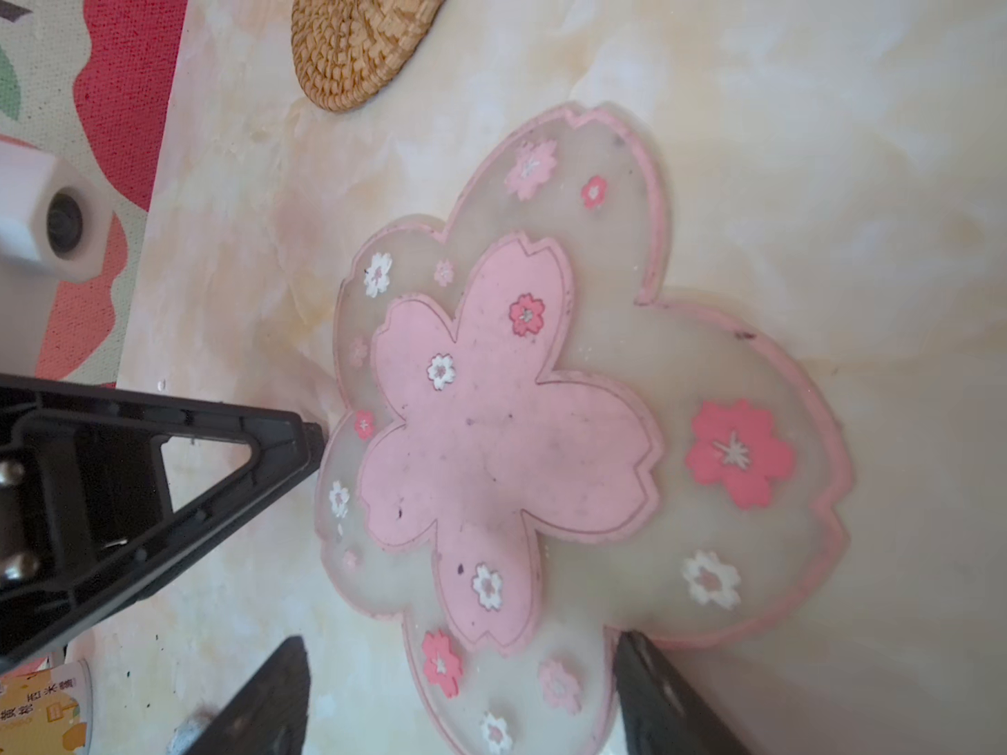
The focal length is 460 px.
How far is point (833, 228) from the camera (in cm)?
8.0
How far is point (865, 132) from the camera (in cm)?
7.8
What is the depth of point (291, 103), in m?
0.216
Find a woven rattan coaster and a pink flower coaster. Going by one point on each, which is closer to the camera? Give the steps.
Woven rattan coaster: pixel (355, 39), depth ≈ 17.7 cm
Pink flower coaster: pixel (586, 467), depth ≈ 10.6 cm
Depths: 10.6 < 17.7
Answer: pink flower coaster
